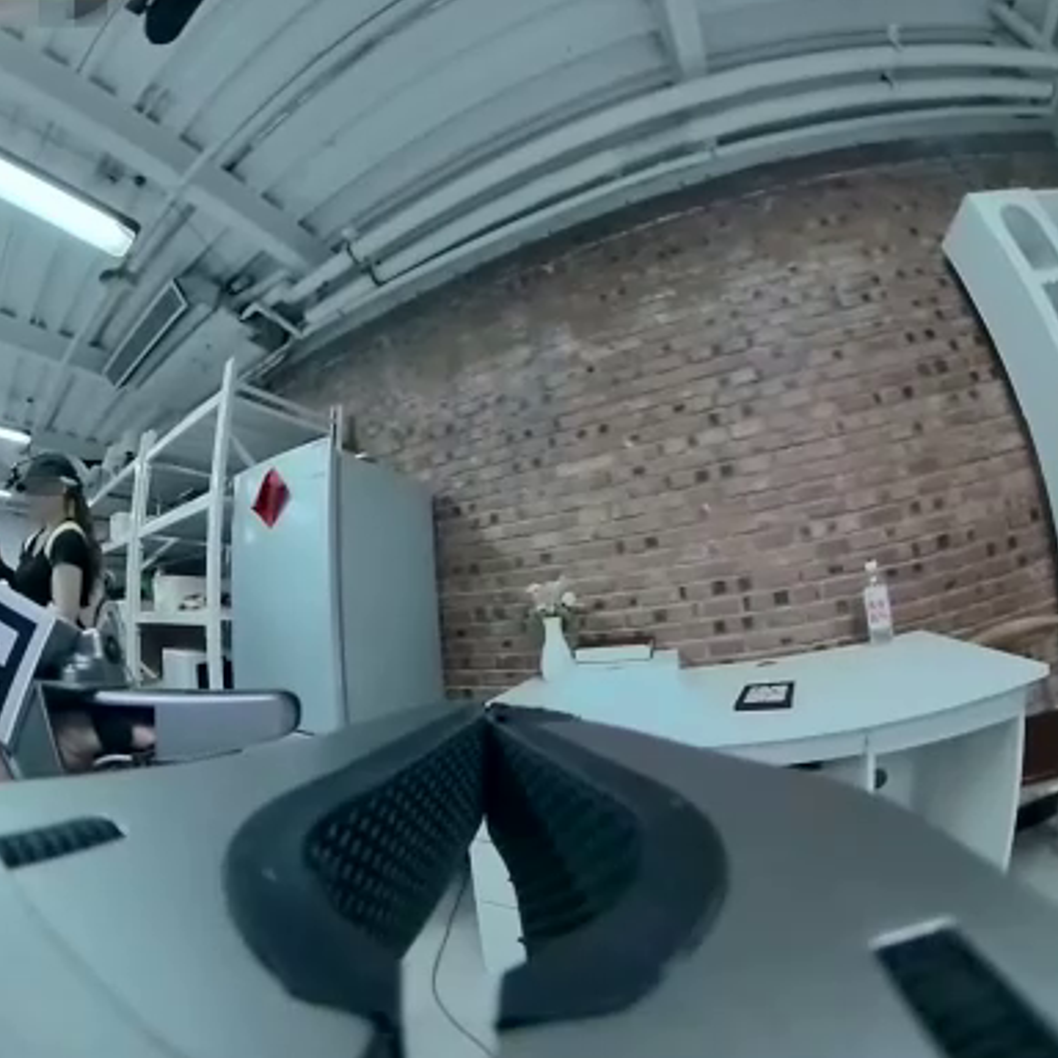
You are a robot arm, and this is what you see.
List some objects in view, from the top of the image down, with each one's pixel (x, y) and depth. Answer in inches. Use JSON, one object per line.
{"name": "white metal rack", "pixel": [174, 491], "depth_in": 87.4}
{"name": "white refrigerator", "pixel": [334, 579], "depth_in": 43.6}
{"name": "white box", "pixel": [172, 593], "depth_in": 57.9}
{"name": "white flower vase", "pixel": [555, 654], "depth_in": 48.4}
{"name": "white box", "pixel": [180, 668], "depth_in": 54.7}
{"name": "black picture frame", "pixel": [778, 695], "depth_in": 27.0}

